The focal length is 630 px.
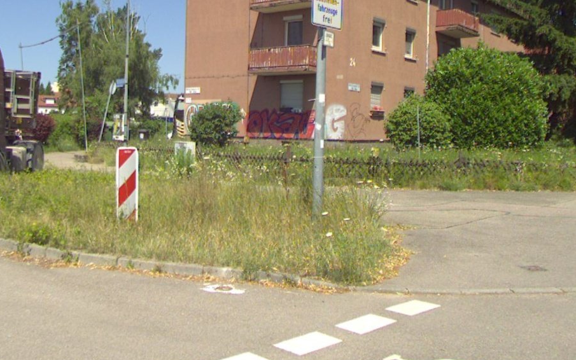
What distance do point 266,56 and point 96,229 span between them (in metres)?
20.7

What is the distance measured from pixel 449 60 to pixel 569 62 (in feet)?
19.8

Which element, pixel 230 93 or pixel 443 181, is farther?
pixel 230 93

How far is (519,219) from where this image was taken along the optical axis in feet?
34.0

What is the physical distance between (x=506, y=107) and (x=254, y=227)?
72.5ft

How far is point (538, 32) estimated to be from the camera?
107ft

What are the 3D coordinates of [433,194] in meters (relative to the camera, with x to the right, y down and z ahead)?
(3.07, 0.27, 14.44)

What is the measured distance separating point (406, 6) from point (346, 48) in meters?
6.22

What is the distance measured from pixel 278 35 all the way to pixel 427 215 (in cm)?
1905

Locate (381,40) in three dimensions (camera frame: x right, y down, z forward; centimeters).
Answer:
(412, -608, 2917)

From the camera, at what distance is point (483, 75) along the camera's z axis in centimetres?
2740

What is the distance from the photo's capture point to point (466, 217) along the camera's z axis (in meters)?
10.4

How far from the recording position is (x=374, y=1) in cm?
2838

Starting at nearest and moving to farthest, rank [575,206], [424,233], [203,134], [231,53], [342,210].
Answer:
[342,210]
[424,233]
[575,206]
[203,134]
[231,53]

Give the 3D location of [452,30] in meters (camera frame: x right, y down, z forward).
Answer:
(8.57, -7.71, 34.98)

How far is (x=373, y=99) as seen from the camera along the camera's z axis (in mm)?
29063

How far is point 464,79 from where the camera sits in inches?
1090

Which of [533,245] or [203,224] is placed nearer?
[203,224]

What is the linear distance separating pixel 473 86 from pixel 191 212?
2205 centimetres

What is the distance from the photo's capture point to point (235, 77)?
96.9 ft

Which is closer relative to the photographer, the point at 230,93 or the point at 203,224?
the point at 203,224

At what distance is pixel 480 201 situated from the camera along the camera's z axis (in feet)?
42.8

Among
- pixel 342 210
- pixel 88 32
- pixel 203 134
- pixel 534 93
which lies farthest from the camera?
pixel 88 32
